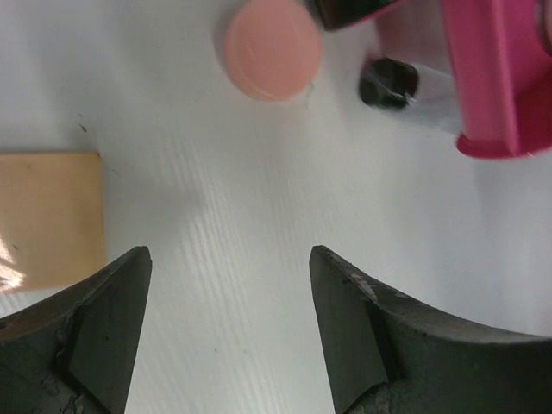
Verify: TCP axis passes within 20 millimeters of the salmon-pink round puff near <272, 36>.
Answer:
No
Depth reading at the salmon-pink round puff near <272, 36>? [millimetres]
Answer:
200 millimeters
